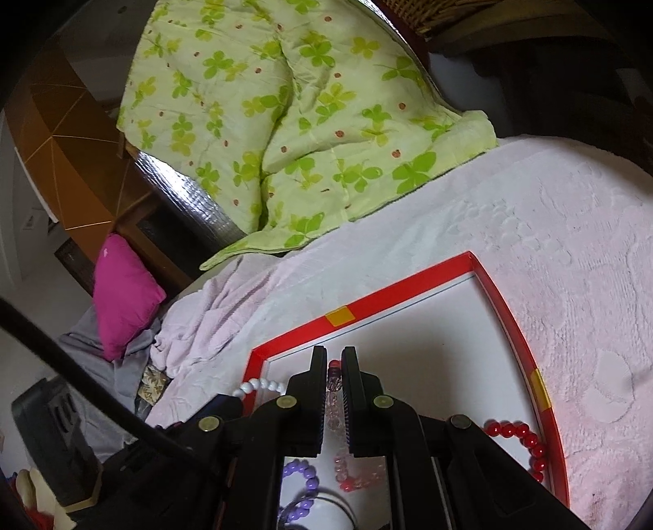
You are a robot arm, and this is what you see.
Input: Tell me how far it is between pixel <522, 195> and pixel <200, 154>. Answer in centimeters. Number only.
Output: 83.2
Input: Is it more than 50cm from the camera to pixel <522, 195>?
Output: no
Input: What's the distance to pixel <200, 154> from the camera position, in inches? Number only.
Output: 25.2
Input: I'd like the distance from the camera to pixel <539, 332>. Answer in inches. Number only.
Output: 5.2
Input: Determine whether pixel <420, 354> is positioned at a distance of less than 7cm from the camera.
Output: no
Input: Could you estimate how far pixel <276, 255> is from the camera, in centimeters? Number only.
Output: 56.9
